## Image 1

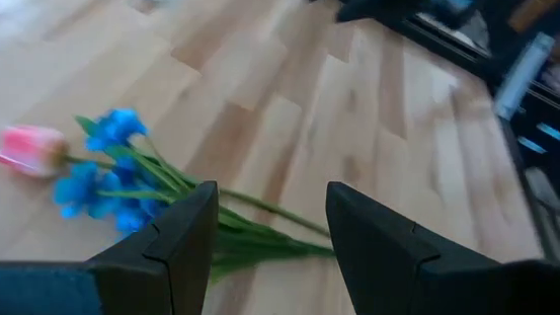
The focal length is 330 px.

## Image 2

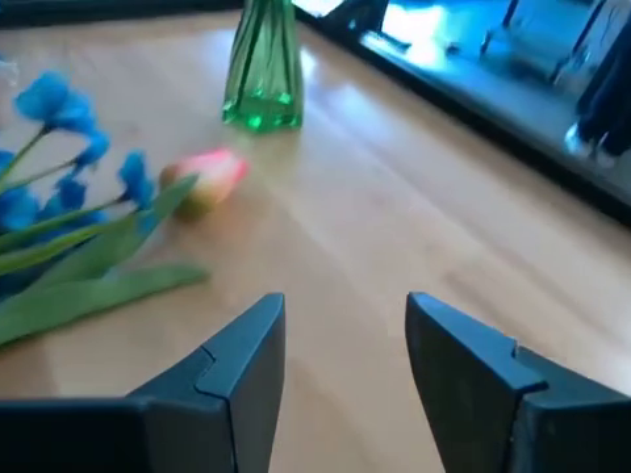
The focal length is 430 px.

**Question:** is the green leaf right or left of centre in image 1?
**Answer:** left

